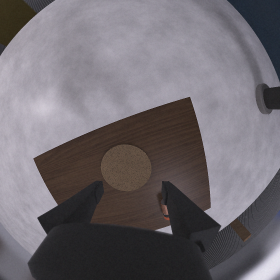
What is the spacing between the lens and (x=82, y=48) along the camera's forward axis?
18.6 cm

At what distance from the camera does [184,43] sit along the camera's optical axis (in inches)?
7.60

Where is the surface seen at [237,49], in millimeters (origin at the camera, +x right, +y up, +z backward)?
(265, 246, -193)

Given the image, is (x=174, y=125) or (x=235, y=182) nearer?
(x=174, y=125)

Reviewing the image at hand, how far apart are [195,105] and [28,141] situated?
0.38 m

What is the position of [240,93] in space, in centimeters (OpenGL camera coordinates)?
(24.5, 11.3, -21.4)

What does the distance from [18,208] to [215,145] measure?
2.180ft

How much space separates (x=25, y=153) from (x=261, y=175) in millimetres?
706

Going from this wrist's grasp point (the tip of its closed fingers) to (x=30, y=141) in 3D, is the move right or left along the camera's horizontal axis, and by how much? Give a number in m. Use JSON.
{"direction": "left", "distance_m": 0.254}

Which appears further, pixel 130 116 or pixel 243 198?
pixel 243 198

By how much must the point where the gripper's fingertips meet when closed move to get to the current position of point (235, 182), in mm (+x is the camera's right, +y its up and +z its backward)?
(271, -67, -129)

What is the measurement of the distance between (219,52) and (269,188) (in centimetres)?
276.9

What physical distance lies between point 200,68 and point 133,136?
197 mm

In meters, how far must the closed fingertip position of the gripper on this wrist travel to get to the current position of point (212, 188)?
0.24

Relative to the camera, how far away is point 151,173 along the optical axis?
0.768 ft

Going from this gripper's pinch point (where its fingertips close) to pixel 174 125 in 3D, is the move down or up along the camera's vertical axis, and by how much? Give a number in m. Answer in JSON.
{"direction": "up", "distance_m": 0.076}

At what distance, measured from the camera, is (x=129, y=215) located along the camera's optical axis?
0.25m

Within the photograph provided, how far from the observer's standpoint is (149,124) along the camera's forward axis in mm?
219

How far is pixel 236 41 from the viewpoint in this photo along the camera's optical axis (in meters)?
0.19

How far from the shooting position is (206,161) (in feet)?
0.77

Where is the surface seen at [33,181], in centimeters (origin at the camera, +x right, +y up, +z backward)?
(-28.5, -11.3, -23.0)

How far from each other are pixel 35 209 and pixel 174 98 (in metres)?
0.49

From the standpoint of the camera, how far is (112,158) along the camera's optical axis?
0.22 m

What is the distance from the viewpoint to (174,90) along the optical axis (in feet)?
0.69
